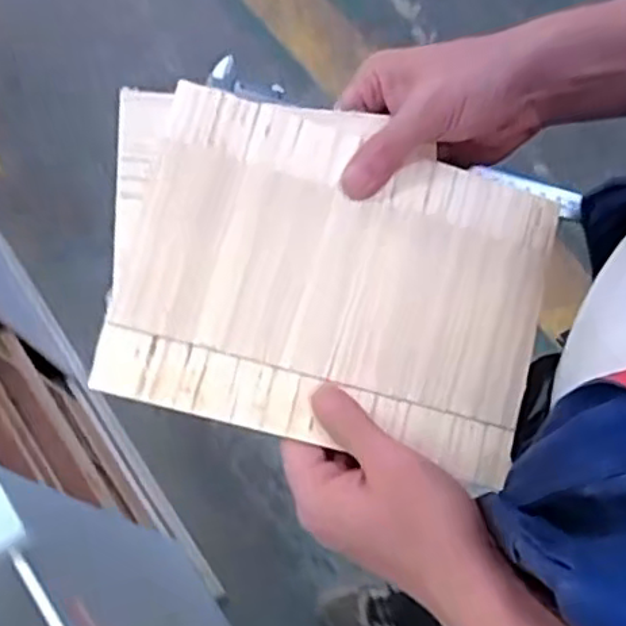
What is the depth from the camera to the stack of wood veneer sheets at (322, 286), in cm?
42.2
